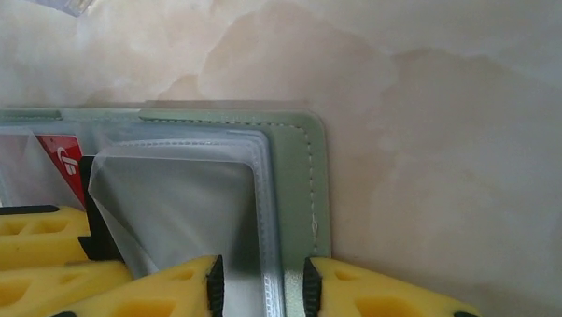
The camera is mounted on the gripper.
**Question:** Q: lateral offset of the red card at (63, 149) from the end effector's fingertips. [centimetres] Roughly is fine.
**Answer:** Should be 7 centimetres to the left.

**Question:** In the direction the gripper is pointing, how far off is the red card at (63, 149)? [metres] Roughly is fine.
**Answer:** 0.05 metres.

